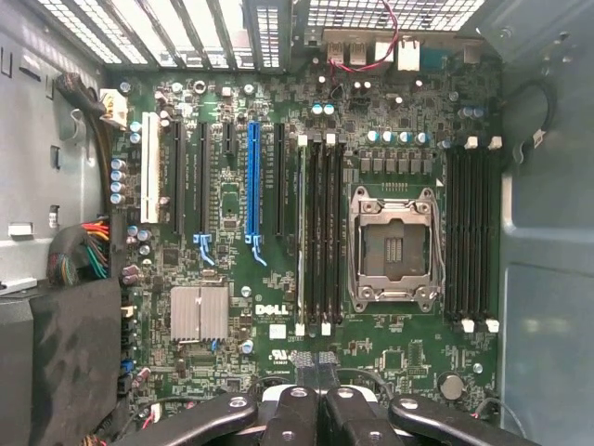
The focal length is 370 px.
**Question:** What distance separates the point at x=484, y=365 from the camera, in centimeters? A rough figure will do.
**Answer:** about 31 cm

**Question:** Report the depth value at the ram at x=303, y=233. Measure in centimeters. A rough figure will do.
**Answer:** about 30 cm

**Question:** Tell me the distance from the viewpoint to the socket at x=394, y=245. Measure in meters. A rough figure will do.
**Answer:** about 0.31 m

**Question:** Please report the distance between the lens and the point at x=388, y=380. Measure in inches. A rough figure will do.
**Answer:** about 12 in

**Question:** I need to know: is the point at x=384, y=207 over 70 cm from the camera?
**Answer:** no

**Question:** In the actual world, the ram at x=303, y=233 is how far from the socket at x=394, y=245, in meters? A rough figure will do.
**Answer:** about 0.08 m

